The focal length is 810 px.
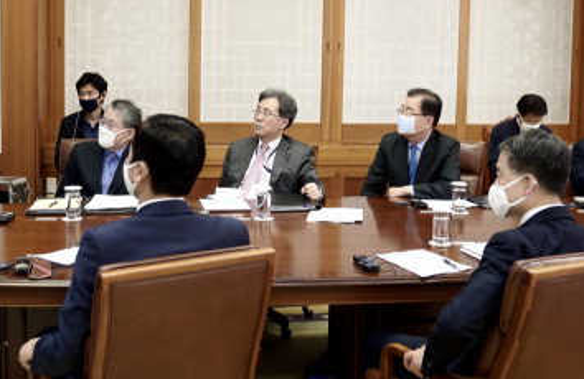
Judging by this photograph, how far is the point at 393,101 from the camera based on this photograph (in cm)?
605

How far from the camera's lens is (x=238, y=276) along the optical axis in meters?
2.04

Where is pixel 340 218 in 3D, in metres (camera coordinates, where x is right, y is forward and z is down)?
(0.21, 3.49, 0.12)

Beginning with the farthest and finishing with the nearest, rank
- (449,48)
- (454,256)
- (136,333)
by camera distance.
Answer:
(449,48) → (454,256) → (136,333)

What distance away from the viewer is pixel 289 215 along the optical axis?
3606 millimetres

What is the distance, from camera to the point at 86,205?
364 cm

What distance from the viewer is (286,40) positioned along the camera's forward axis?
5873 mm

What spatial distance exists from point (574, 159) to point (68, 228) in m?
2.83

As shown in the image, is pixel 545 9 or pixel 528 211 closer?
pixel 528 211

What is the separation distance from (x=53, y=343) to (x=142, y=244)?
340 millimetres

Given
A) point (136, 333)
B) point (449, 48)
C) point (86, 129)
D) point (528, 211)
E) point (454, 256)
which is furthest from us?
point (449, 48)

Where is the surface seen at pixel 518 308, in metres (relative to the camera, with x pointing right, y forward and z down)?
(0.56, 2.01, 0.29)

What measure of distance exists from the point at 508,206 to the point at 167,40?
3.88 metres

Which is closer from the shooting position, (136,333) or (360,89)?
(136,333)

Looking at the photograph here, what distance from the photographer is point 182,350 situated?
2.04 m

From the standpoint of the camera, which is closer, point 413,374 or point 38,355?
point 38,355

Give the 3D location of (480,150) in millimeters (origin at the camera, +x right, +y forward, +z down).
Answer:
(1081, 4618, -223)

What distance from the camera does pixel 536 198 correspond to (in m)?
2.34

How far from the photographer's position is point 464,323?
2.10 metres

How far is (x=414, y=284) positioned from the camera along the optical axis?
262 cm

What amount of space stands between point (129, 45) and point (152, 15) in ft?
0.88

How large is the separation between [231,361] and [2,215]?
1655 mm

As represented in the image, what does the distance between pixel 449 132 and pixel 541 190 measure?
388 cm
